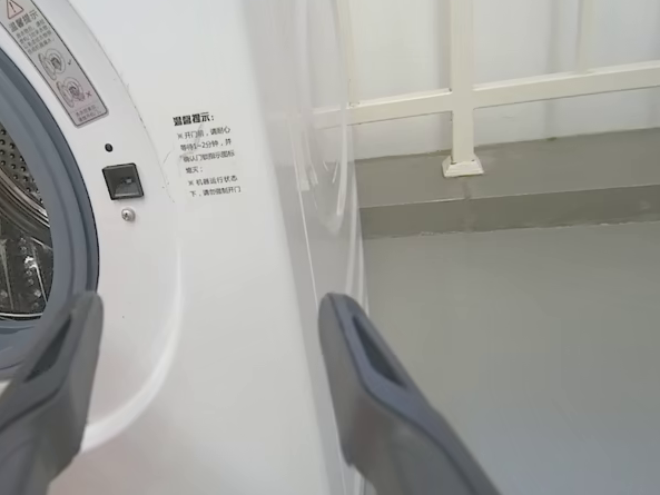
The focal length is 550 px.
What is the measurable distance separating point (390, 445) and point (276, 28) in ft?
0.777

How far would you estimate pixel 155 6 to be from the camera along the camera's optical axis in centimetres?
22.5

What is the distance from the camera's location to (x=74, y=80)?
0.861 ft

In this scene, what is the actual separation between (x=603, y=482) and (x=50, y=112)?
24.05 inches

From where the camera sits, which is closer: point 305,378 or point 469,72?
point 305,378

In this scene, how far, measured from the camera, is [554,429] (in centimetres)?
66.7

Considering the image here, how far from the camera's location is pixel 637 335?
77.5 centimetres

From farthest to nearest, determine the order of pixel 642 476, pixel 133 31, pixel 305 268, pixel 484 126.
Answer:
pixel 484 126 > pixel 642 476 > pixel 305 268 > pixel 133 31

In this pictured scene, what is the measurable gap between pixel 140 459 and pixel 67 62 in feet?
0.931

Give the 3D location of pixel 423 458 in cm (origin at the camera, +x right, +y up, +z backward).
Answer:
(1.1, -2.7, -7.7)

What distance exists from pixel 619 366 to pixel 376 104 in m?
0.513

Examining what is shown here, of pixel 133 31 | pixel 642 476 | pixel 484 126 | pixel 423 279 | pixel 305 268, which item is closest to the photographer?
pixel 133 31

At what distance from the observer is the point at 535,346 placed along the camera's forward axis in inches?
30.40

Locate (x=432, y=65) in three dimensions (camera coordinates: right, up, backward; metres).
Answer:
(0.164, 0.301, -0.952)

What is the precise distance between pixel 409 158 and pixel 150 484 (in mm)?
806

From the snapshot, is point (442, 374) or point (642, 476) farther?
point (442, 374)

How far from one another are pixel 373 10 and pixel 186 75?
0.742 meters

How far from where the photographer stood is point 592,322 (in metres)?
0.801

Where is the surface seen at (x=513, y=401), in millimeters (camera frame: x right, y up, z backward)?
(205, -176, -706)

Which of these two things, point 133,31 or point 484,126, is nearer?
point 133,31

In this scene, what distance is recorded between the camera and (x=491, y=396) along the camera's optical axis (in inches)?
28.10

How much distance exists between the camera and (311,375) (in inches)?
12.87

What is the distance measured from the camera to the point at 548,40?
0.940m
